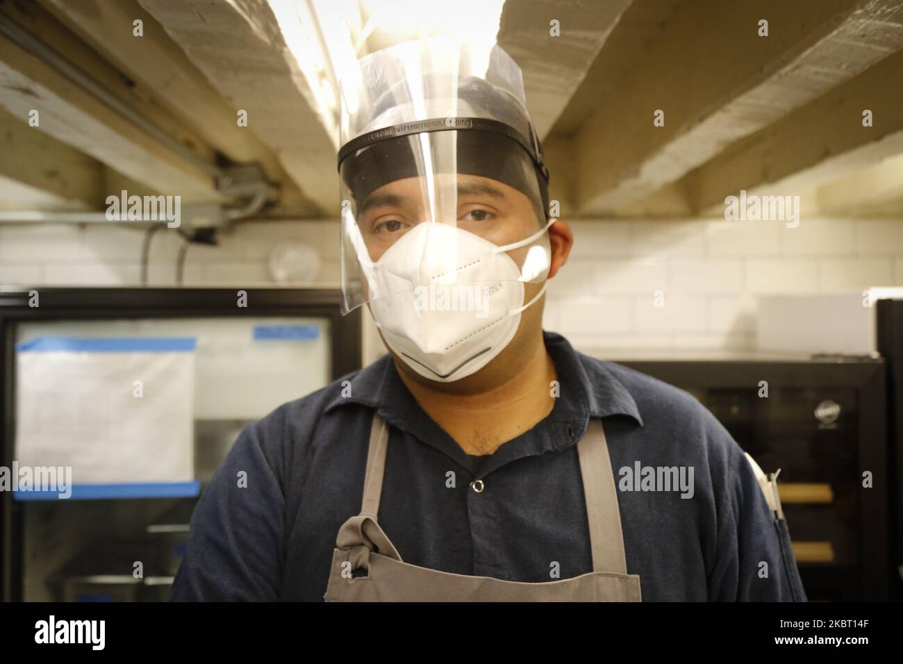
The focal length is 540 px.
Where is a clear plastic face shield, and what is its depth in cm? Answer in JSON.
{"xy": [442, 200], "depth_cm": 43.7}
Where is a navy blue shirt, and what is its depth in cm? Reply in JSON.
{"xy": [514, 504], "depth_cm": 45.1}
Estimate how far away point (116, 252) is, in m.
0.95
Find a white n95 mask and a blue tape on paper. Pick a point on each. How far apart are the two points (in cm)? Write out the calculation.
White n95 mask: at (451, 296), depth ≈ 42.7 cm
Blue tape on paper: at (116, 490), depth ≈ 78.0 cm
Gap across the image ≈ 54.8 cm
Depth gap = 78.0 - 42.7 = 35.3 cm
Straight-line distance = sqrt(gap across the image^2 + depth gap^2) = sqrt(54.8^2 + 35.3^2) = 65.2 cm
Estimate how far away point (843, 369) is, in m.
0.69
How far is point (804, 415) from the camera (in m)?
0.73
